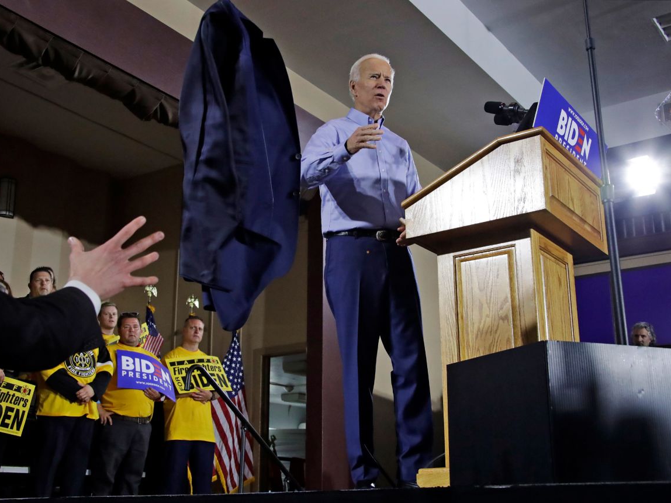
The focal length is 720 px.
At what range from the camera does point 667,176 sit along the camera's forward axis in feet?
20.1

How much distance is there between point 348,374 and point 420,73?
2.91m

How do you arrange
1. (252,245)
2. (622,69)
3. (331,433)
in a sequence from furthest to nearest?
1. (622,69)
2. (331,433)
3. (252,245)

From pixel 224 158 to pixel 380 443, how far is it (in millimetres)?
3599

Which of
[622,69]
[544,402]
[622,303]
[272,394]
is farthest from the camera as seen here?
[272,394]

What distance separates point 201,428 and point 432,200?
8.27ft

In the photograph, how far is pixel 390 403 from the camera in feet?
16.5

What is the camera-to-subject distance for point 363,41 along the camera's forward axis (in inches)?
168

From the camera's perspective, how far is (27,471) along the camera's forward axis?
13.2 ft

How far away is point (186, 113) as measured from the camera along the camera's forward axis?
5.54 ft

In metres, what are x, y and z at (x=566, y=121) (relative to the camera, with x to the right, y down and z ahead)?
(0.68, -0.38, 2.15)

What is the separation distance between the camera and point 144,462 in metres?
3.92

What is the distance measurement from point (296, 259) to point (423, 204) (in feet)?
14.6

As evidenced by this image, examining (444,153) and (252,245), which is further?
(444,153)

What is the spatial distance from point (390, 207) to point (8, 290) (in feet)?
7.64

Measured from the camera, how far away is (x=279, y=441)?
6.89m

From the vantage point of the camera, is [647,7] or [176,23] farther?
[647,7]

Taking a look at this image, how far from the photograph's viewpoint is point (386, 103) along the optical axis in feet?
8.21

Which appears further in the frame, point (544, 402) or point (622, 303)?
point (622, 303)

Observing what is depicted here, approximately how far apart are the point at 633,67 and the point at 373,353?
3.96 m

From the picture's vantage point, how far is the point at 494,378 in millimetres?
1208

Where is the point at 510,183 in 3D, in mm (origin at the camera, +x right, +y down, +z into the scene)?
(460, -180, 1907)

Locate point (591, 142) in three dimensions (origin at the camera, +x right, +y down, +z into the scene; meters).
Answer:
(0.83, -0.35, 2.36)
